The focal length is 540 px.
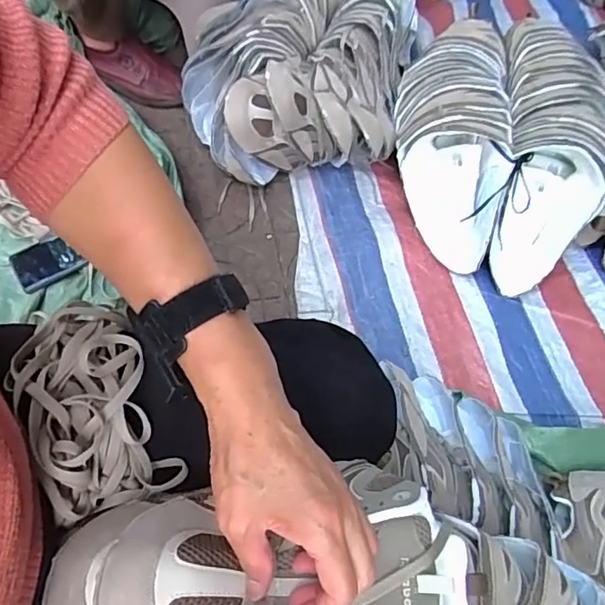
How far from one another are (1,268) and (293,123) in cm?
51.1

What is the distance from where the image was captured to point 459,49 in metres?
0.925

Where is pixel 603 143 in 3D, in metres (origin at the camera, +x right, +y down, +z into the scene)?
(0.439, -0.232, 0.806)

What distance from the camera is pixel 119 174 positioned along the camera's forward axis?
303mm

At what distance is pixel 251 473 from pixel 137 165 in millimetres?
183

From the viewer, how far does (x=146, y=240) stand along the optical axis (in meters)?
0.301

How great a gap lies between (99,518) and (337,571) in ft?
0.599

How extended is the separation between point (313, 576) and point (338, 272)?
604mm

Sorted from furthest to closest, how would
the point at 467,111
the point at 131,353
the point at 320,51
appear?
the point at 320,51 → the point at 467,111 → the point at 131,353

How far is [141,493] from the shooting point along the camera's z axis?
389mm

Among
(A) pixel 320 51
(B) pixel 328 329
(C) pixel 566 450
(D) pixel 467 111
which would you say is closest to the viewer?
(B) pixel 328 329

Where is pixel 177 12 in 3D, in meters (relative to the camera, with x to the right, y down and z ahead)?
(-0.223, -0.518, 0.988)

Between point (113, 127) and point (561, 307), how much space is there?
809 mm

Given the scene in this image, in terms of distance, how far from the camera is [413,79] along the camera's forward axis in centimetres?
93.7

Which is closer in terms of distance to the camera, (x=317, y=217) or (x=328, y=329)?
(x=328, y=329)

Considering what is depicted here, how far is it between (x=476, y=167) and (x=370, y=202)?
0.638 ft

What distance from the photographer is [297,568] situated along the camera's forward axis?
0.335 metres

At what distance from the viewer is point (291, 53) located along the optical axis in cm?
93.6

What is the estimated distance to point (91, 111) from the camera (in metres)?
0.298

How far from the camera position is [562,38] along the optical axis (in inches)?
35.33

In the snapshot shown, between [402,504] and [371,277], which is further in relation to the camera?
[371,277]

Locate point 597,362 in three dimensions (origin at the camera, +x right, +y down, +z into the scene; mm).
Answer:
(469, 95, 864)
